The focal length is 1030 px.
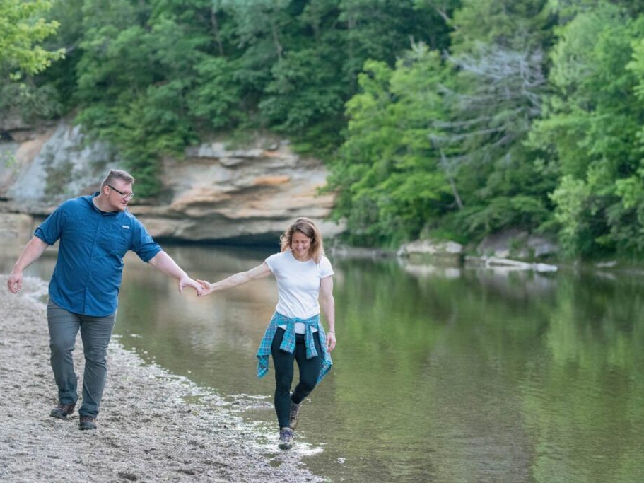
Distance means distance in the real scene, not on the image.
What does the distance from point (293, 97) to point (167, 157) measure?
313 inches

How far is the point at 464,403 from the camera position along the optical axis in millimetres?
10520

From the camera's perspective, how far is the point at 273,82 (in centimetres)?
5317

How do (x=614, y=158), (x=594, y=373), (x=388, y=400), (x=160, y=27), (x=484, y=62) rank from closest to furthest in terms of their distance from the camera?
(x=388, y=400) < (x=594, y=373) < (x=614, y=158) < (x=484, y=62) < (x=160, y=27)

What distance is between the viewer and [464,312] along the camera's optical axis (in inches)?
793

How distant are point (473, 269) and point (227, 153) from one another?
21971mm

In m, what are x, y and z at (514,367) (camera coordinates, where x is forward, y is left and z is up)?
(13.06, -2.44, -1.59)

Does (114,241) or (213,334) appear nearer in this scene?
(114,241)

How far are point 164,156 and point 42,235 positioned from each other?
48.8 m

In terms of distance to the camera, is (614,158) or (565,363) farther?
(614,158)

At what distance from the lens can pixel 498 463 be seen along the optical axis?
798 cm

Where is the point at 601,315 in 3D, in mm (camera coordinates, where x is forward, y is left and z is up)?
(19739, -5366, -1409)

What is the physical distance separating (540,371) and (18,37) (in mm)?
13975

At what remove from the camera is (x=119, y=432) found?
816cm

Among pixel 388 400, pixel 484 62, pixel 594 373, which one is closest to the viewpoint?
pixel 388 400

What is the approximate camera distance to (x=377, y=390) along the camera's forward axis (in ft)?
36.7

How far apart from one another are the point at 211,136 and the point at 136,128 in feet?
13.2

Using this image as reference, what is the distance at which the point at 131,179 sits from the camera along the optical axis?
809cm

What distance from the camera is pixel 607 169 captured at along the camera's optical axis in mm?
34556

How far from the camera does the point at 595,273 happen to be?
3400 centimetres

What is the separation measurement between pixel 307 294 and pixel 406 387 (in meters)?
3.68

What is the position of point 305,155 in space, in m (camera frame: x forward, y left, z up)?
(53.67, 0.88, 4.44)
